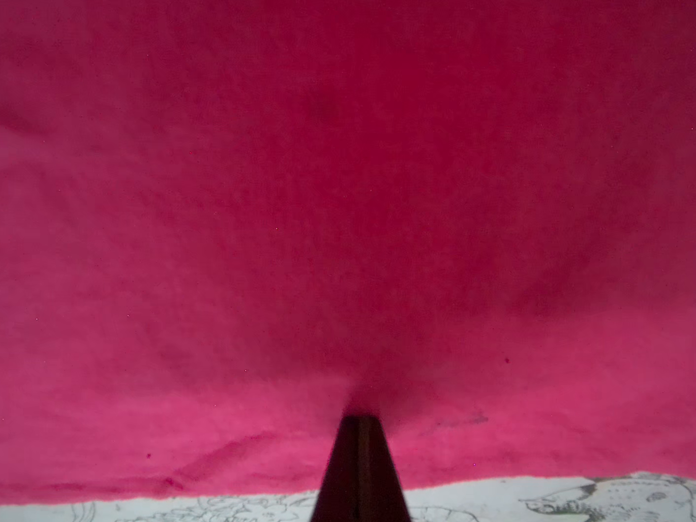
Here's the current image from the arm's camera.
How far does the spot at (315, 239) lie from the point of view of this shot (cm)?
6.2 cm.
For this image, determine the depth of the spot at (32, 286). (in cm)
6.8 cm.
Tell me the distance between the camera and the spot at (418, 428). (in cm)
9.5 cm.
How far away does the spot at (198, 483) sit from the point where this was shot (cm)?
10.7 cm.
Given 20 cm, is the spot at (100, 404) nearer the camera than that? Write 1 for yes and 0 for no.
1
